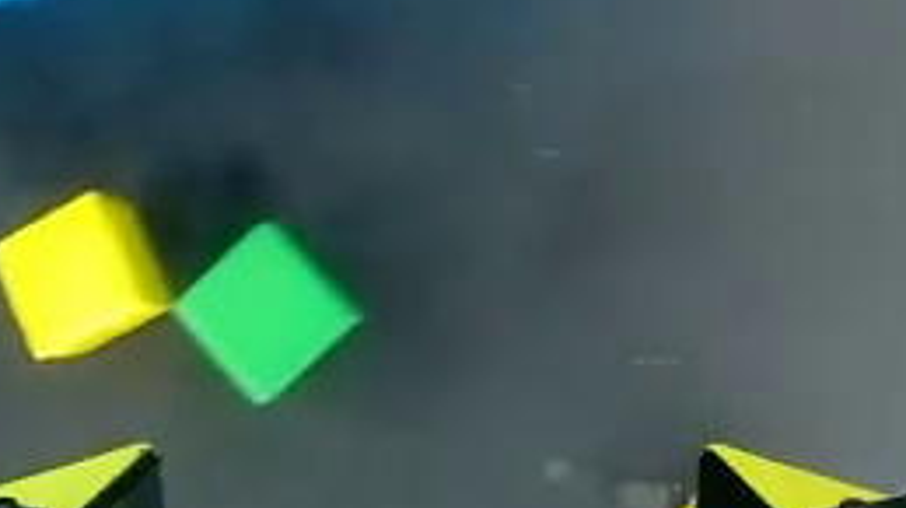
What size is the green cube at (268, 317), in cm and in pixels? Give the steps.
Actual span ~ 3.1 cm
Opposite edges: (217, 261), (314, 366)
Span in pixels = sqrt((314 - 217)**2 + (366 - 261)**2) = 143 px
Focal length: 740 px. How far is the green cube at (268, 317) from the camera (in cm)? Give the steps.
Distance from the camera = focal length * actual span / span in pixels = 740 * 3.1 / 143 = 16.0 cm
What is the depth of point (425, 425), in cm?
18.2
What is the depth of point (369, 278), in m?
0.186
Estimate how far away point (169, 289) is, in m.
0.181
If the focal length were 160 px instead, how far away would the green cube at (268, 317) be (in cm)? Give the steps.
Distance from the camera = focal length * actual span / span in pixels = 160 * 3.1 / 143 = 3.5 cm
